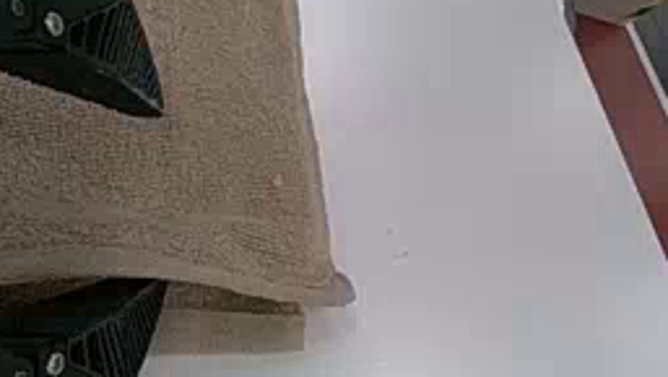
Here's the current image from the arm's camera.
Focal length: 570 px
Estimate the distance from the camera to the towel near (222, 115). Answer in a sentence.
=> The range from the camera to the towel near (222, 115) is 27.0 cm.
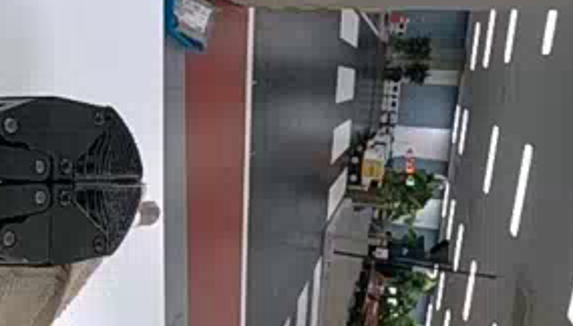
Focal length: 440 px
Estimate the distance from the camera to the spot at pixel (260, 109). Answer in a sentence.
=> The range from the camera to the spot at pixel (260, 109) is 337.3 cm.
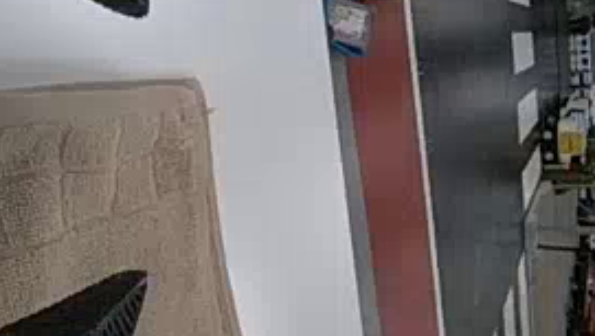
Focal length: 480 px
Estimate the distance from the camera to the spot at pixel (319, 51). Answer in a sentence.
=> The range from the camera to the spot at pixel (319, 51) is 45.1 cm.
